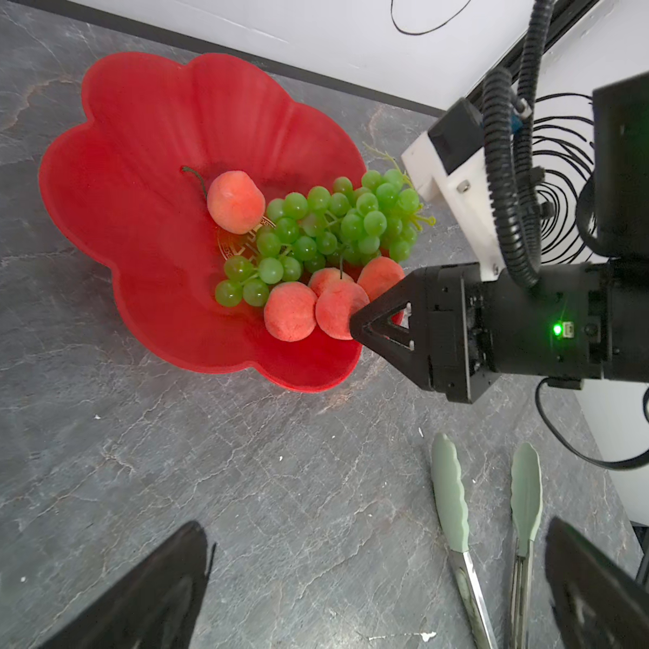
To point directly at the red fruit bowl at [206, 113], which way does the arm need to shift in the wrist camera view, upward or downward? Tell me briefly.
It has to go up to point at the red fruit bowl at [206, 113].
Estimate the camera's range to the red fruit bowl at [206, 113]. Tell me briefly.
Roughly 28.5 cm from the viewpoint.
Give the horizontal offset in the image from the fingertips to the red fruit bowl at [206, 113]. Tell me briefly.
My estimate is 13.1 cm to the left.
